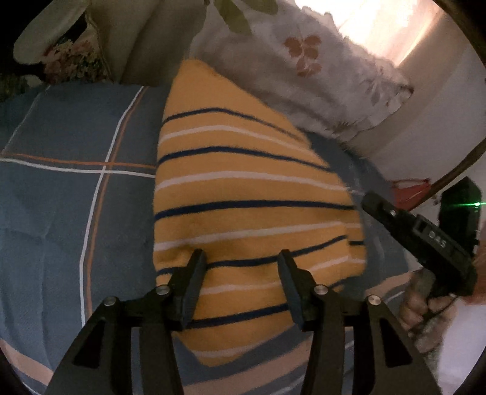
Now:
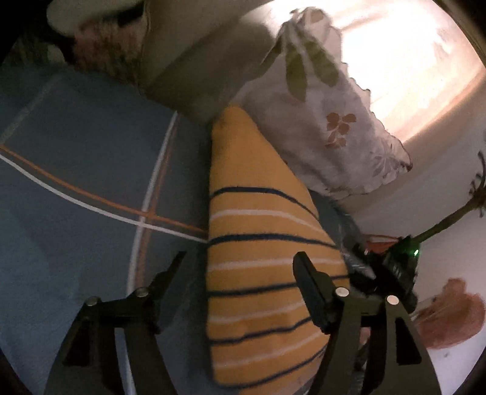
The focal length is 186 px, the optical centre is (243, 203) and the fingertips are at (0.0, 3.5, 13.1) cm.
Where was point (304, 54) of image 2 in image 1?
out of view
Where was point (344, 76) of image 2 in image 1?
[284, 0]
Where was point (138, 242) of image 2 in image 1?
[99, 186]
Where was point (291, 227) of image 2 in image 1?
[244, 140]
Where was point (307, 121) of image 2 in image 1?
[266, 53]
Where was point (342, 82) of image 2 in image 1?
[284, 6]
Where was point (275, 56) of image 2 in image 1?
[206, 7]
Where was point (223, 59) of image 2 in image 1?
[171, 29]
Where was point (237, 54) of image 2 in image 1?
[181, 21]
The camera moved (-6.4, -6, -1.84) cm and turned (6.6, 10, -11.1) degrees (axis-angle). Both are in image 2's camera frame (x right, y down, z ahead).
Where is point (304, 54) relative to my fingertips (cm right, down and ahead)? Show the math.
Same point in image 1: out of view, so can't triangulate
Estimated depth: about 16.2 cm
Right of the camera: about 7.4 cm
Down from the camera: about -18.0 cm
Offset = (right, down, depth) - fingertips = (7.4, -18.0, 16.2) - (0.0, 3.5, 13.1) = (7.4, -21.5, 3.1) cm
Between the fingers? no
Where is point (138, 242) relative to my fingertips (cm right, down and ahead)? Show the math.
Same point in image 1: (99, 186)
Lens distortion: too large to triangulate
Estimated depth: about 12.7 cm
Right of the camera: about -8.2 cm
Down from the camera: about 3.1 cm
Offset = (right, down, depth) - fingertips = (-8.2, 3.1, 12.7) - (0.0, 3.5, 13.1) = (-8.2, -0.4, -0.4) cm
Between the fingers? no
